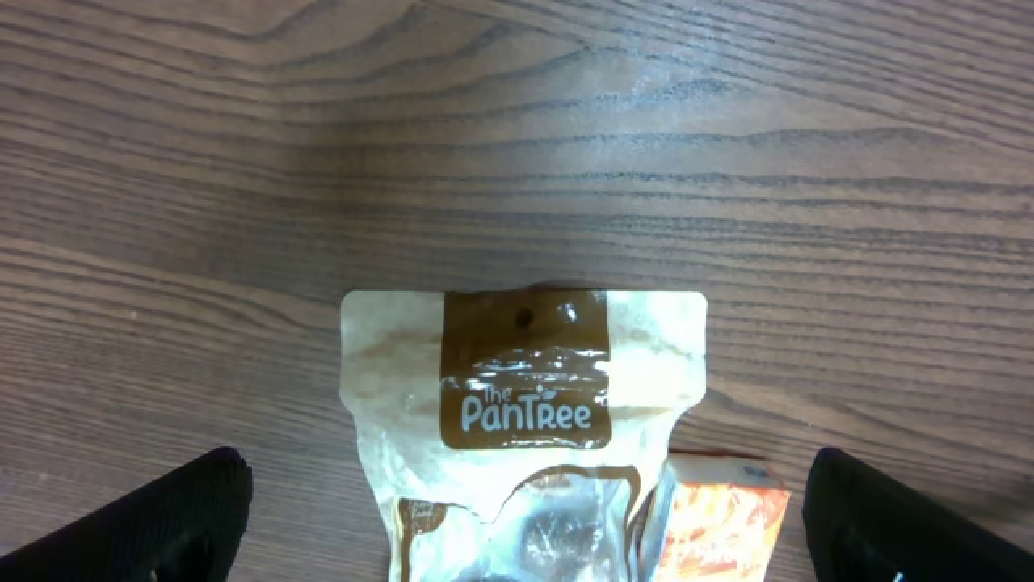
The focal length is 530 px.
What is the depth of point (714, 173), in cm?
20.8
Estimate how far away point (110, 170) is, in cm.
20.7
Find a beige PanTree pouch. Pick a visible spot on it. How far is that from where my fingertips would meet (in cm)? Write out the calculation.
Where the fingertips would meet: pixel (514, 478), depth ≈ 9.5 cm
Beige PanTree pouch: pixel (519, 390), depth ≈ 21.2 cm
Ahead = object depth - fingertip depth = 21.2 - 9.5 = 11.7 cm
Right of the fingertips ≈ 0.1 cm
Down from the fingertips ≈ 0.6 cm
Distance = sqrt(ahead^2 + right^2 + down^2) = sqrt(11.7^2 + 0.1^2 + 0.6^2) = 11.7 cm
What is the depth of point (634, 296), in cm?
22.0
